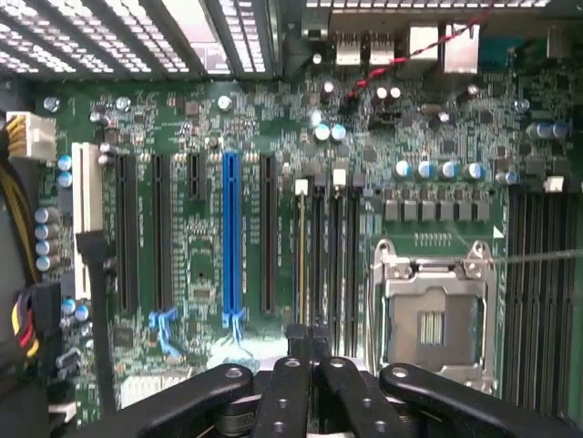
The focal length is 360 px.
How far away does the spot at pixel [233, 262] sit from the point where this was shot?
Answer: about 20.0 cm
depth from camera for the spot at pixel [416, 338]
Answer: about 20.8 cm
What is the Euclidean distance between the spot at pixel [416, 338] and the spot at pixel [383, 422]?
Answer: about 14.5 cm
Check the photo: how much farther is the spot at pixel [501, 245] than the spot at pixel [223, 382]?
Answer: about 11.3 cm
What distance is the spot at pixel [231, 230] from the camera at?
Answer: about 20.3 cm
